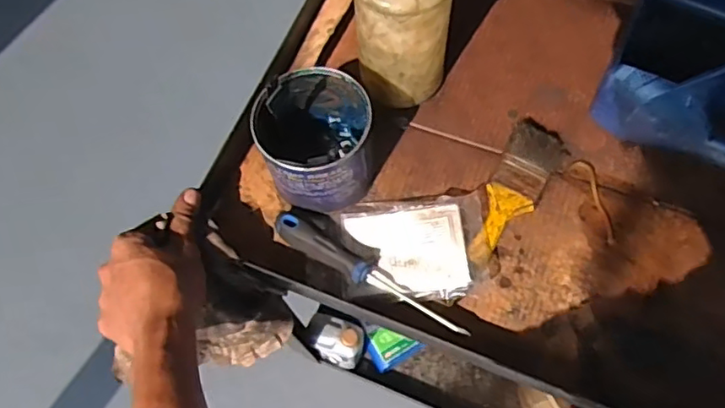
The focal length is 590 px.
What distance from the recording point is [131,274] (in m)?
0.462

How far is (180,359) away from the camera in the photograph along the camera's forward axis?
408mm

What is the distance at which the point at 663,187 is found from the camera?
1.864ft

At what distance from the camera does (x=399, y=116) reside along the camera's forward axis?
602mm

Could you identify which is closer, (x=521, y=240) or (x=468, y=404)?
(x=521, y=240)

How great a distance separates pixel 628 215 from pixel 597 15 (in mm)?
236

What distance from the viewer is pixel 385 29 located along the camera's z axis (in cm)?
49.8

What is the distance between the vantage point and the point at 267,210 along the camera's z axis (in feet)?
1.870

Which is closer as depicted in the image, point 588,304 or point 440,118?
point 588,304

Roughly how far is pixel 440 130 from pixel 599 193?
162mm

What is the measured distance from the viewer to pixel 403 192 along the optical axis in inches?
22.61

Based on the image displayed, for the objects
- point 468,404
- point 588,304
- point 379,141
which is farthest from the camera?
point 468,404

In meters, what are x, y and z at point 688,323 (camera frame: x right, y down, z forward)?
(0.278, 0.102, 0.513)

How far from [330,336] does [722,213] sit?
0.691 meters

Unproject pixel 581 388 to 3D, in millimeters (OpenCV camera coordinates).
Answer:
(179, 150, 494)

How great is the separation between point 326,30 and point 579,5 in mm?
282

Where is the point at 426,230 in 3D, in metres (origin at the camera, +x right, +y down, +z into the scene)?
(0.058, 0.023, 0.540)

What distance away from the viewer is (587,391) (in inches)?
19.40

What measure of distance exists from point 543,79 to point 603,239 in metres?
0.178

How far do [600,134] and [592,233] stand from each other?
0.345 feet

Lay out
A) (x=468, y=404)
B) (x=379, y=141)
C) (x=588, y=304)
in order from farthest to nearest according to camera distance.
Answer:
1. (x=468, y=404)
2. (x=379, y=141)
3. (x=588, y=304)

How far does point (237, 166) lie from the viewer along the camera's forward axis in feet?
1.905

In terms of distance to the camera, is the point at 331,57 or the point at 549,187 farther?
the point at 331,57
